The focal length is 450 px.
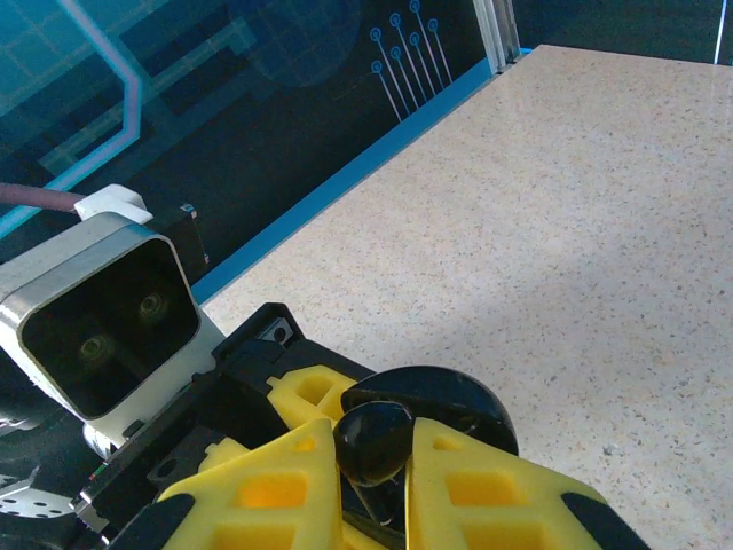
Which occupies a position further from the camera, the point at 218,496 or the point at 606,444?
the point at 606,444

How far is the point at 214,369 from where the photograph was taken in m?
0.156

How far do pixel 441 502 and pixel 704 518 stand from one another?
0.974ft

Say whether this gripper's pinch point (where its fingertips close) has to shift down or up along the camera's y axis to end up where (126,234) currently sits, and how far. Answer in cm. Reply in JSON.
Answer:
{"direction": "up", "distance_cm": 4.6}

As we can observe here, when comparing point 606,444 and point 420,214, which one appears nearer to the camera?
point 606,444

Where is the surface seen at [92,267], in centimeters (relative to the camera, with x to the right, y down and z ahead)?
(-6.6, -0.3, 10.7)

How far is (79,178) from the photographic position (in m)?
0.544

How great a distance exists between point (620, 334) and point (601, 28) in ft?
1.511

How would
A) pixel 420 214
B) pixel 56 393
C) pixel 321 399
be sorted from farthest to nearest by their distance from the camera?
pixel 420 214
pixel 321 399
pixel 56 393

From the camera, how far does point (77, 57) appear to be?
1.609 feet

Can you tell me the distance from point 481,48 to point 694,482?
695 mm

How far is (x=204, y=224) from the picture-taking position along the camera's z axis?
0.650m

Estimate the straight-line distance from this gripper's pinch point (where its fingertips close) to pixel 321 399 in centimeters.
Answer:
5.5

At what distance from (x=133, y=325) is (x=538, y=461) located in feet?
0.969

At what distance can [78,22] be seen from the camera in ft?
1.565

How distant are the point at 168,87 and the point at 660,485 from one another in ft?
2.048

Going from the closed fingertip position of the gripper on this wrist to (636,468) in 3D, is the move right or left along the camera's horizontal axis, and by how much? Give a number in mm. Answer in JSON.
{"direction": "right", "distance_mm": 175}

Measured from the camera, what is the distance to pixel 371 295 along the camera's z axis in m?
0.495

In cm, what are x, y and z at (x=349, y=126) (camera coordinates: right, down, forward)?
(-2.8, -23.6, 69.2)

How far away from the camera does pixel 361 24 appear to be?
0.626 metres

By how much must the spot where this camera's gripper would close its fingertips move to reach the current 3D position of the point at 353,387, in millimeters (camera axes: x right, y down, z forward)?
(-5, -6, 24)

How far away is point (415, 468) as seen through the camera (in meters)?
0.070

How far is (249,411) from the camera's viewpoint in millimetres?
156

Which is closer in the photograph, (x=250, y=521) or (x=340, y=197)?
(x=250, y=521)

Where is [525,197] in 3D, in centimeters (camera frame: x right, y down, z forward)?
(17.2, -9.0, 49.1)

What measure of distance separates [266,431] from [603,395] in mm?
270

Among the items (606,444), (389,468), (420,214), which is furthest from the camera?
(420,214)
